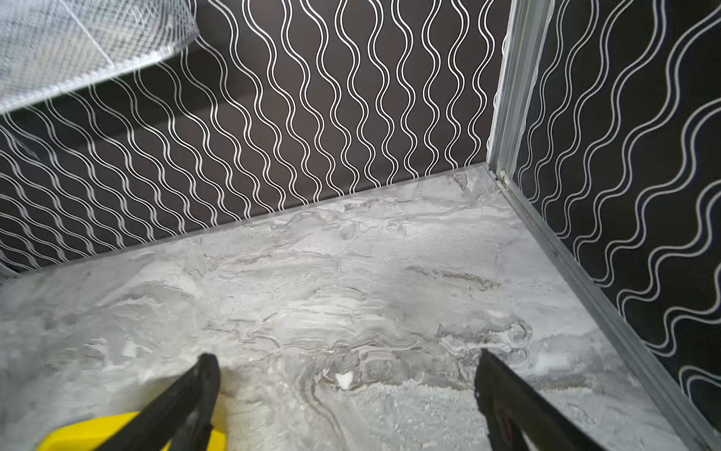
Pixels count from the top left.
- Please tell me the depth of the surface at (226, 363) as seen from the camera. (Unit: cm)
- 35.6 cm
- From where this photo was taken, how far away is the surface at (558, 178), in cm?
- 40.9 cm
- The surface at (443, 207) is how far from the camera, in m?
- 0.461 m
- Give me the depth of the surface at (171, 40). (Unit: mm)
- 261 mm
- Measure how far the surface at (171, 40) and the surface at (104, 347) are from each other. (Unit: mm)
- 461 mm
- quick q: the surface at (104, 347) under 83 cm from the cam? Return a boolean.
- True
